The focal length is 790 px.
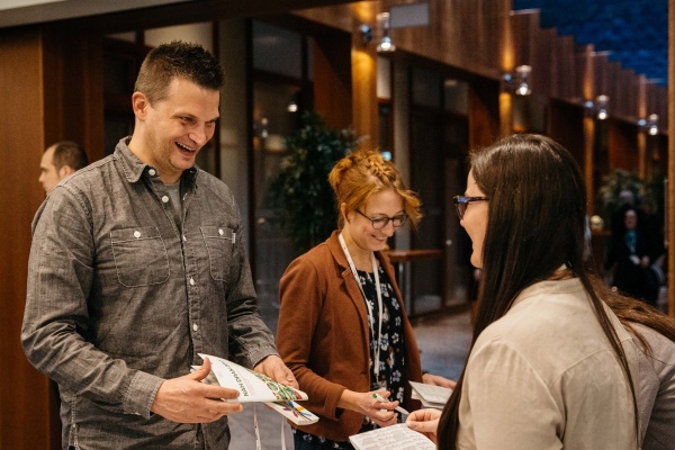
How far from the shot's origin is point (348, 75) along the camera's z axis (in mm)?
9039

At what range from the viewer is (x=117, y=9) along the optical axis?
3.77 meters

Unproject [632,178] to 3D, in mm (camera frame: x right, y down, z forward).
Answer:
(5322, -841, 14320)

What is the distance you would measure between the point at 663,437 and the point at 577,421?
24.4 inches

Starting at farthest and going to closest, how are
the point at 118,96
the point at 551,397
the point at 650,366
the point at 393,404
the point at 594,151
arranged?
the point at 594,151, the point at 118,96, the point at 393,404, the point at 650,366, the point at 551,397

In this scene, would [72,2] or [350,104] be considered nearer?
[72,2]

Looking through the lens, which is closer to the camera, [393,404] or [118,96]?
[393,404]

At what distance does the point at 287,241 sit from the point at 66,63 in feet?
16.8

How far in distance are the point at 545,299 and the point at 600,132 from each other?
1725cm

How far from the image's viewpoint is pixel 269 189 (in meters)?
8.98

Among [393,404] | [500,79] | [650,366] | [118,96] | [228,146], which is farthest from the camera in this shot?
[500,79]

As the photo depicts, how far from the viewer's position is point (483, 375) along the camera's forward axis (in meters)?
1.25

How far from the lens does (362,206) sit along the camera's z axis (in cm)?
262

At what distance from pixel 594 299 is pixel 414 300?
985 centimetres

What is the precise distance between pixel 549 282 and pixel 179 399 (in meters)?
0.89

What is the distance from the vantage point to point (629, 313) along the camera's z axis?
1884mm

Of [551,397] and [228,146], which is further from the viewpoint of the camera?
[228,146]

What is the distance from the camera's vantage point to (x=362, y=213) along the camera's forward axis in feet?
8.63

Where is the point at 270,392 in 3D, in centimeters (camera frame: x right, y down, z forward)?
(-15, 38, 180)

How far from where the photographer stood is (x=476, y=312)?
139 cm

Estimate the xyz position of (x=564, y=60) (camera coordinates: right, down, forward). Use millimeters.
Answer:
(3991, -2902, 13992)

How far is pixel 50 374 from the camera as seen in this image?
1.88m

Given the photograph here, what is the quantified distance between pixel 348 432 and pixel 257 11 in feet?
7.78
